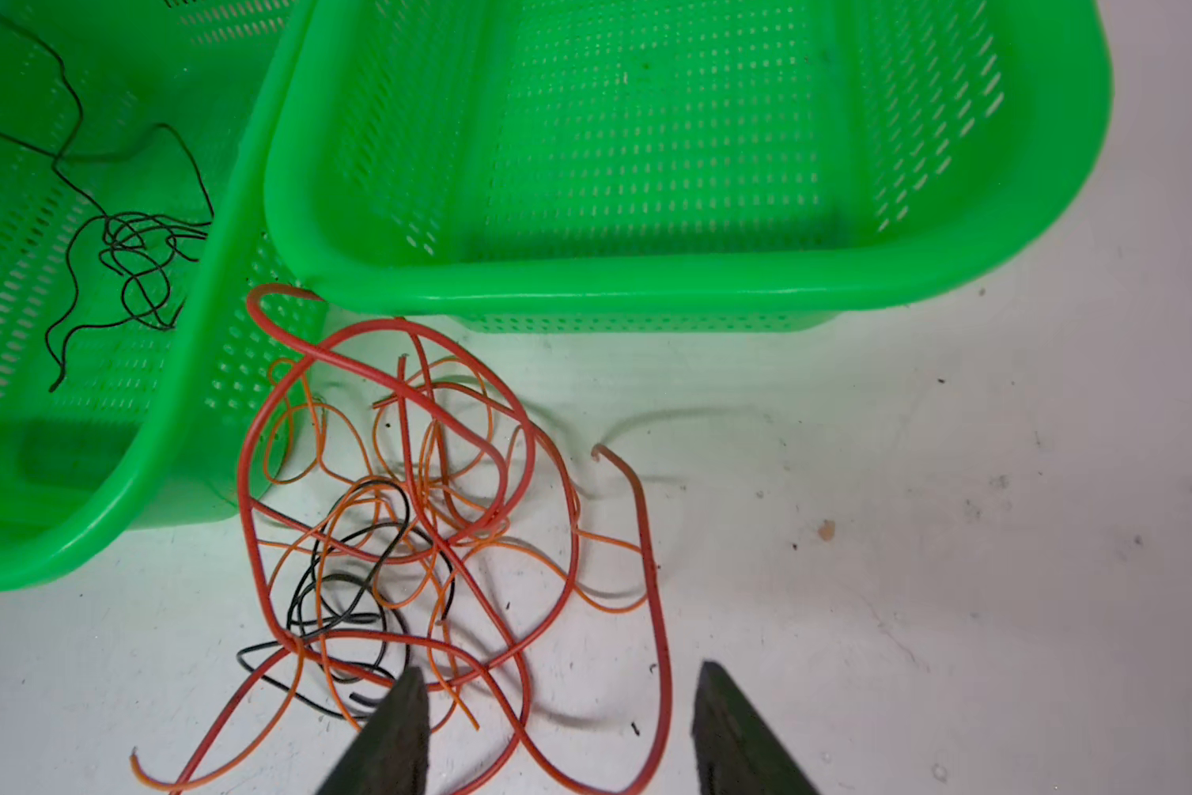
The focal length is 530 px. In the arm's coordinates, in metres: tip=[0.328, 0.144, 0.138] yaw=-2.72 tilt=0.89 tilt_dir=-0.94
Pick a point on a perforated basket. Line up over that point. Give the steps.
Perforated basket: pixel (616, 123)
Where the gripper would land: (627, 657)
Offset right in the image ≈ 0.011 m (measured parallel to the ground, though from here the point appears left of the landing spot)
Offset up in the image ≈ 0.249 m
Image right, in the arm's axes = (cos(yaw), sin(yaw)) = (cos(-2.72), sin(-2.72)) = (-0.912, -0.409)
Image up, in the arm's axes = (-sin(yaw), cos(yaw)) = (0.409, -0.912)
Move = offset right * image right + offset up * image up = 0.011 * (-0.912, -0.409) + 0.249 * (0.409, -0.912) = (0.092, -0.232) m
Goal = tip + move = (0.328, 0.144) + (0.092, -0.232) = (0.420, -0.088) m
Length of the move = sqrt(0.092^2 + (-0.232)^2) = 0.250 m
Lined up to begin with (within 0.02 m)? 0.250 >= 0.02, so no
